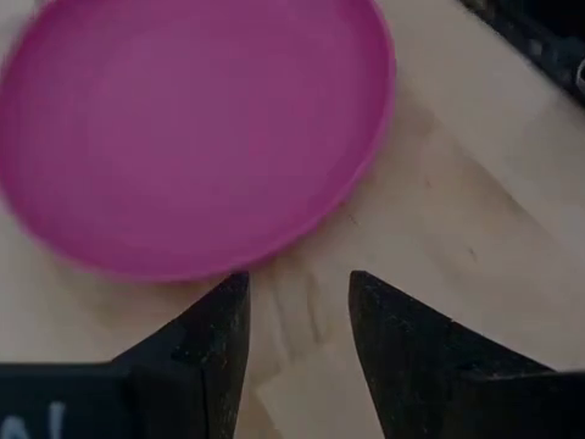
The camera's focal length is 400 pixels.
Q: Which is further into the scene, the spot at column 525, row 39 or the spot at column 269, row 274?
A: the spot at column 525, row 39
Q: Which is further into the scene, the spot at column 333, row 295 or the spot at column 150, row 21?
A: the spot at column 150, row 21
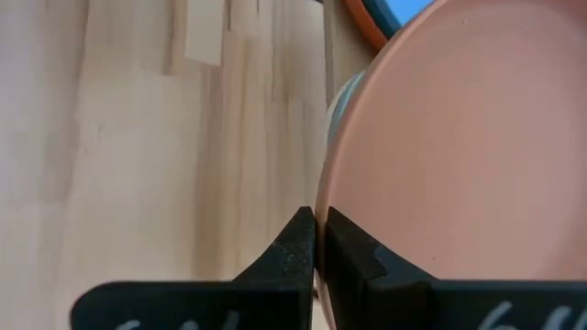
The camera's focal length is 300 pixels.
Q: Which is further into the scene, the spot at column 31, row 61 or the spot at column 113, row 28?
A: the spot at column 113, row 28
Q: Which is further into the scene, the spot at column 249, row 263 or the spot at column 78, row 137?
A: the spot at column 249, row 263
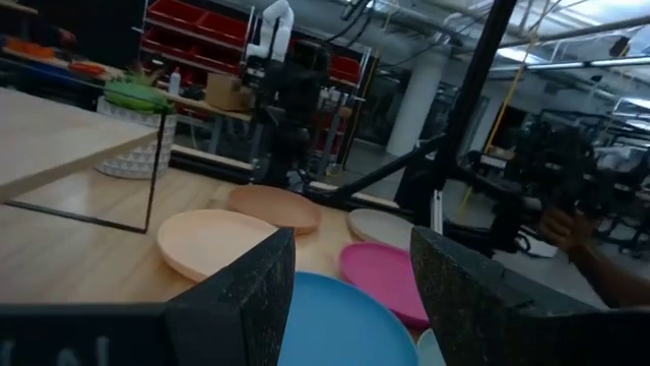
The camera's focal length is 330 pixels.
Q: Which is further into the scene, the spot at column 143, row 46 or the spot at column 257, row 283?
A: the spot at column 143, row 46
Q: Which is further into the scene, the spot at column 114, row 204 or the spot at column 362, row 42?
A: the spot at column 362, row 42
